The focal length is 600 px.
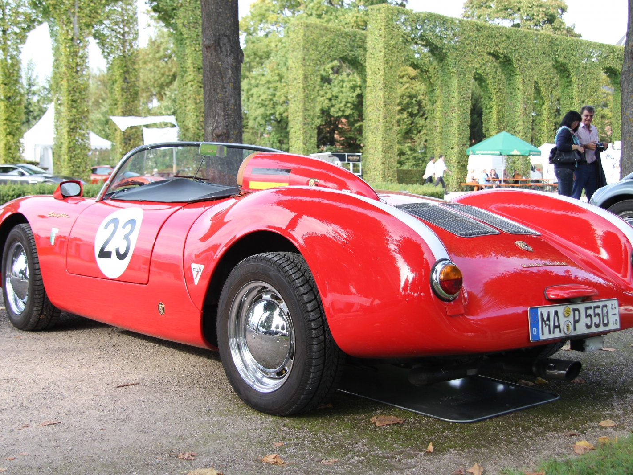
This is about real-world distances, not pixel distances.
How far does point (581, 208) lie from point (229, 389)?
2132 mm

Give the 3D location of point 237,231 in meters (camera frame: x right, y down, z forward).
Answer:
(-0.36, -0.03, 2.77)

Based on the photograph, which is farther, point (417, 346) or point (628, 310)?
point (628, 310)

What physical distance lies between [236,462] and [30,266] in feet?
8.64

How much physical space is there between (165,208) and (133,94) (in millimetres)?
22942

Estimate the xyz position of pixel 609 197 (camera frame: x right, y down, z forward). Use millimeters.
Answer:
(3374, -464, 6937)

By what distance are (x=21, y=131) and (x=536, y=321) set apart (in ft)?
78.8

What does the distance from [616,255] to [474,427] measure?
1.18 m

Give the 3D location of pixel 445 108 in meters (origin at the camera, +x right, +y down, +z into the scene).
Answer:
(5.45, -5.48, 25.57)

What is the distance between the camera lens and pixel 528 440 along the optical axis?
2342 mm

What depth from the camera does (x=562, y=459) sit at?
214cm

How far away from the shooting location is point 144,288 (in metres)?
3.21

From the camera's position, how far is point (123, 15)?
23756 mm

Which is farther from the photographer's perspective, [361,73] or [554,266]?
[361,73]

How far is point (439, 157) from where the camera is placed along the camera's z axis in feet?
78.2

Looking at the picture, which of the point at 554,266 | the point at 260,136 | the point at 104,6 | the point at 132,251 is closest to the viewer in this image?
the point at 554,266

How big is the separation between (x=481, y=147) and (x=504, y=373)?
2031 cm

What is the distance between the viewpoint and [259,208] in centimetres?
275

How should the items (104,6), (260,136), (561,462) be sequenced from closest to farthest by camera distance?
(561,462), (104,6), (260,136)

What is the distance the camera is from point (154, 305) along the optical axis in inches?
125

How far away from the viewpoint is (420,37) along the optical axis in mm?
23528

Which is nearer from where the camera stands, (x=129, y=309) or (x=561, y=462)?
(x=561, y=462)

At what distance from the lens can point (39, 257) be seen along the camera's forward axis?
13.2 feet
